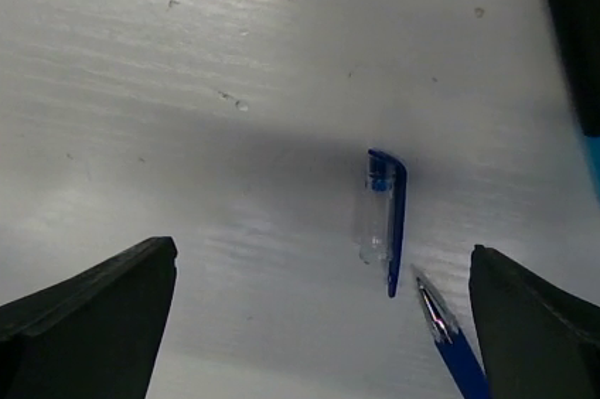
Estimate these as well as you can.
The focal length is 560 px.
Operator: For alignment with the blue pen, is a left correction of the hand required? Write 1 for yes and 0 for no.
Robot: 0
